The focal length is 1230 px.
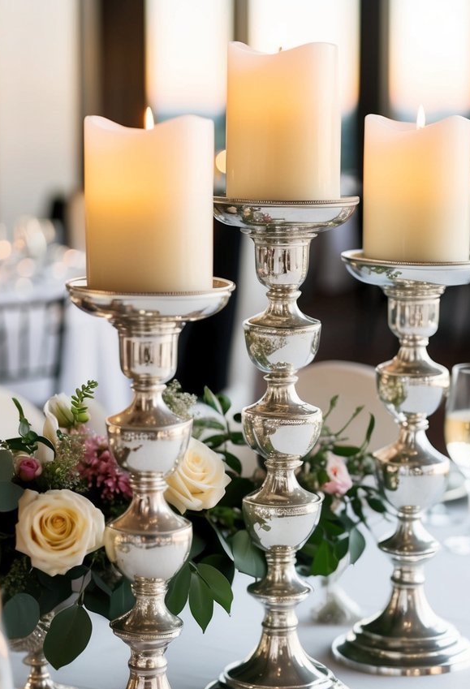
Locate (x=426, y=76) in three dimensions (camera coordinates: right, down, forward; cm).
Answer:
(157, -219, 1017)

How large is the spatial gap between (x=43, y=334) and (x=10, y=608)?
2.72 metres

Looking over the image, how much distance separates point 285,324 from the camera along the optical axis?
107 centimetres

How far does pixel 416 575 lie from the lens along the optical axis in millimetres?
1209

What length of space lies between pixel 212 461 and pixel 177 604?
0.42ft

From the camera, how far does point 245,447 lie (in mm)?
1522

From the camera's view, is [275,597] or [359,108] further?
[359,108]

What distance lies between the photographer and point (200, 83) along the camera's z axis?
8578 mm

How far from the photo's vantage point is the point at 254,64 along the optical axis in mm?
1055

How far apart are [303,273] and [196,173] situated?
190mm

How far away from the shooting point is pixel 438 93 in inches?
404

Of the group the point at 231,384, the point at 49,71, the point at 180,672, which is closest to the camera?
the point at 180,672

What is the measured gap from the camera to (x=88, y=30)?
23.6 feet

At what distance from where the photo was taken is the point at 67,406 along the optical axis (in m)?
1.17

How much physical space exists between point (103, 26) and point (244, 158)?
716cm

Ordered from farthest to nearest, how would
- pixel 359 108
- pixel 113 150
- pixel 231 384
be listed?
pixel 359 108 → pixel 231 384 → pixel 113 150

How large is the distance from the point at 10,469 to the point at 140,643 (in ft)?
0.62

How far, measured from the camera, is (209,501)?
1.07 m

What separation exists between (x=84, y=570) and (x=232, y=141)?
15.3 inches

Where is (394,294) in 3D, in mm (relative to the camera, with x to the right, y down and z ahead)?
(156, -49, 1212)

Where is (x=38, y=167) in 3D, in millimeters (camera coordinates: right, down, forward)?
(-1104, -994, 7015)

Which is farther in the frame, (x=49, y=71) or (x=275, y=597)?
(x=49, y=71)

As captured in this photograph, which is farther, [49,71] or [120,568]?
[49,71]
